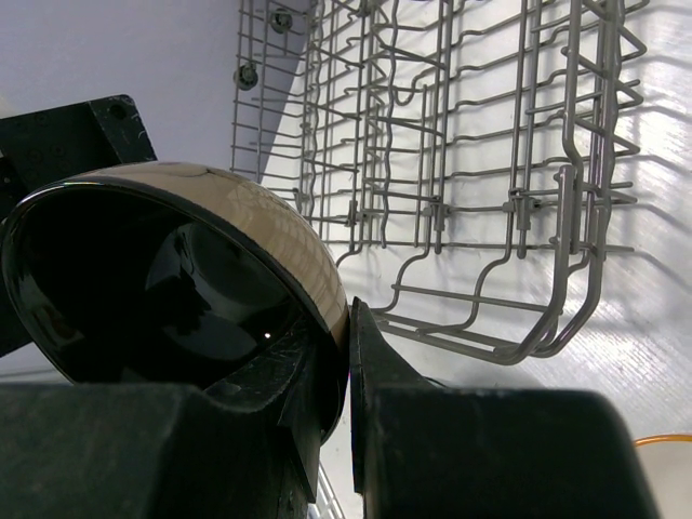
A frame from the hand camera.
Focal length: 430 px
Of point (671,281) and point (431,248), the one in front from the camera's view is point (671,281).
The depth of point (152,197) is 10.5cm.
In this image, the depth of point (310,294) is roughly 11.0cm.
Of point (520,333) and point (416,16), the camera is farther from point (416,16).
